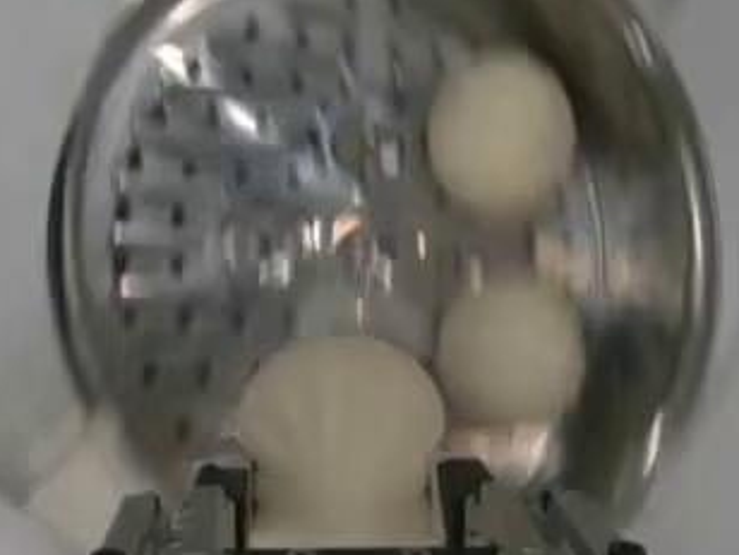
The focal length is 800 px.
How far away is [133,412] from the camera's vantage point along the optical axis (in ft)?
1.088

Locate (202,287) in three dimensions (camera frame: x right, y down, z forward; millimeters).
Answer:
(-74, 4, 348)

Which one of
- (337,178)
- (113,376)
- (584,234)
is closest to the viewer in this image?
(113,376)

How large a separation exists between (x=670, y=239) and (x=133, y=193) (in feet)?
0.834

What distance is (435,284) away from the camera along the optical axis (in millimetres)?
394

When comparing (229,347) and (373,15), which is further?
(373,15)

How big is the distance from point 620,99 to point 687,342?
0.121 metres

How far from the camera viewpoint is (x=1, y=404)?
0.444 metres

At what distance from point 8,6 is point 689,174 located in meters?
0.394

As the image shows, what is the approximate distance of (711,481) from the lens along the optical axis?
2.076 feet

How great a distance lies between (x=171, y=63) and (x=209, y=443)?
0.555 ft

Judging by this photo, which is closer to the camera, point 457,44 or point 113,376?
point 113,376

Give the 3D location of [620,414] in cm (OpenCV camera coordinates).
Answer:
(11.6, 6.4, 38.0)

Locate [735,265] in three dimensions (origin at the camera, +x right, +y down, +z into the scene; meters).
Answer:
(0.304, -0.010, 0.691)

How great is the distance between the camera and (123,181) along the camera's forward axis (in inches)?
13.28

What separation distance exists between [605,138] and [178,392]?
250 mm

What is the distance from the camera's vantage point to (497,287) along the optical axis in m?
0.389

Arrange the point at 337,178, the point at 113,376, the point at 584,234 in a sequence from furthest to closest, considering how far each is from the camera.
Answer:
1. the point at 584,234
2. the point at 337,178
3. the point at 113,376

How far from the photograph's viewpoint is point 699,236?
386 mm

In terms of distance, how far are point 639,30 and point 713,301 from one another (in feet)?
0.427

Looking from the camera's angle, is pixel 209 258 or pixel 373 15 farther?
pixel 373 15

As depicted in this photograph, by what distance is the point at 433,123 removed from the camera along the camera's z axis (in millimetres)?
389

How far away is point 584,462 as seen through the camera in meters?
0.373
